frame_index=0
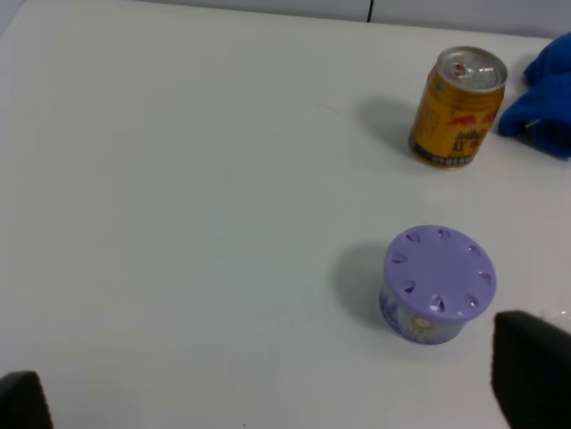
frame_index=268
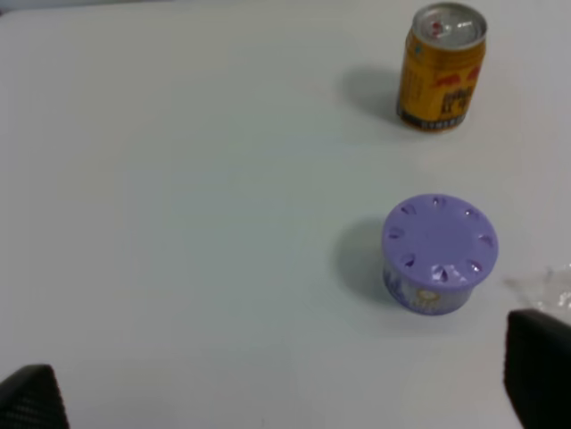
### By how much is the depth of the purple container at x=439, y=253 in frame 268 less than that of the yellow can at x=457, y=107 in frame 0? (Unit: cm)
10.3 cm

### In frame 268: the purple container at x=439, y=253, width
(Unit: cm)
approximately 7.5 cm

